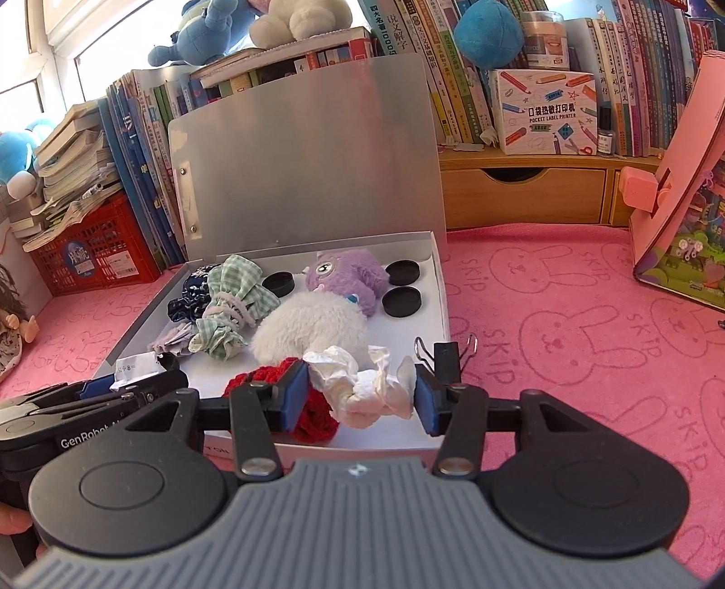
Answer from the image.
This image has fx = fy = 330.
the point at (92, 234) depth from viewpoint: 40.7 cm
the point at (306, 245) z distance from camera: 34.8 cm
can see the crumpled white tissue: yes
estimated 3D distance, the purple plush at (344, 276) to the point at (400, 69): 21.0 cm
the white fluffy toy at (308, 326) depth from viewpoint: 22.9 cm
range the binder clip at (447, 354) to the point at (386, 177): 20.0 cm
